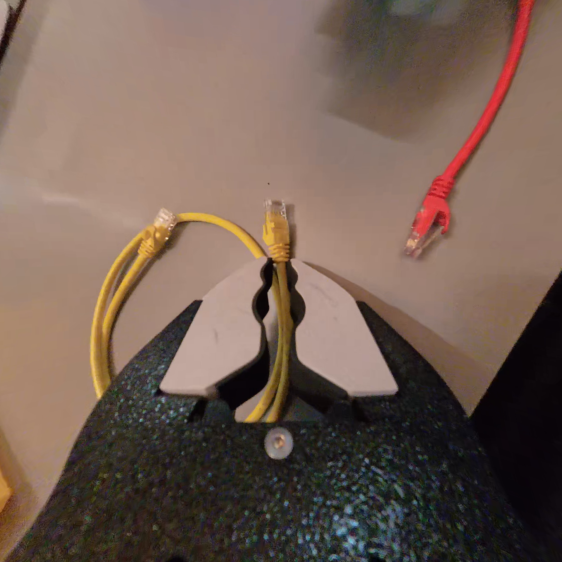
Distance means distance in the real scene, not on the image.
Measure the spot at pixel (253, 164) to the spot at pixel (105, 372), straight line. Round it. They're about 8 in apart.
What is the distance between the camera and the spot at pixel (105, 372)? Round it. Its depth is about 7 in.
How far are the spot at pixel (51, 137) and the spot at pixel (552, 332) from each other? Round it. 17 in
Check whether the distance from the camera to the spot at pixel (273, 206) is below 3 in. no
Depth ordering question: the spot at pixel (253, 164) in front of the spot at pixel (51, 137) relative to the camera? yes
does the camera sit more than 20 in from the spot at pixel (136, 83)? no
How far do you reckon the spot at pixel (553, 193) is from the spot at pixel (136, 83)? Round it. Roughly 12 in.
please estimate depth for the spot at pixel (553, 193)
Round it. I'd estimate 4 in.
